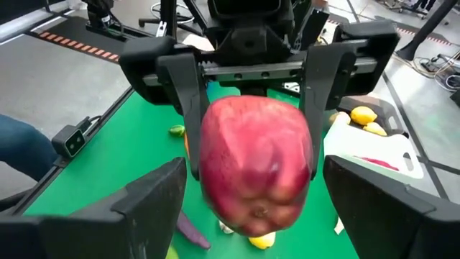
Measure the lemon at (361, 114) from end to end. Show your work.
True size ≈ 6.0 cm
Endpoints: (354, 108), (369, 122)
Size in pixels = √((369 − 354)² + (122 − 108)²) = 21 px
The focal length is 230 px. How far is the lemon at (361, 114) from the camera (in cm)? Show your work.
Distance = focal length × true size ÷ size in pixels = 230 × 6.0 ÷ 21 = 65.7 cm
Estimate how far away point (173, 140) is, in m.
0.541
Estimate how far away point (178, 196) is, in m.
0.097
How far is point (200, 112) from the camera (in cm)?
14.5
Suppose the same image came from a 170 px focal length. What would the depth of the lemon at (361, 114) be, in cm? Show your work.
Distance = focal length × true size ÷ size in pixels = 170 × 6.0 ÷ 21 = 48.6 cm
